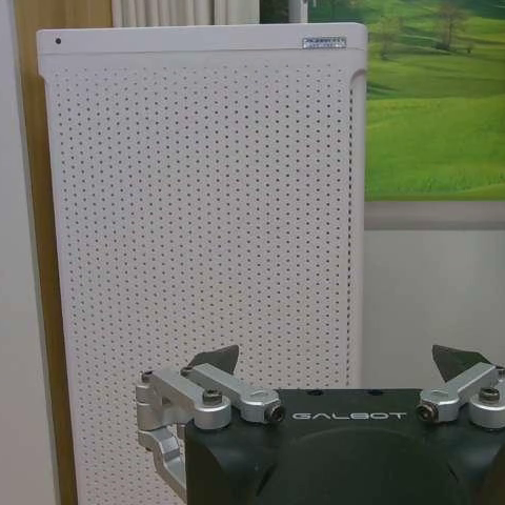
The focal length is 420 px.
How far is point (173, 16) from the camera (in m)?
1.03
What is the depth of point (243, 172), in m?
0.70
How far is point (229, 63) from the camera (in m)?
0.68
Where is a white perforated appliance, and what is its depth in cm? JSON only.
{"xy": [206, 142], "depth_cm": 70.1}
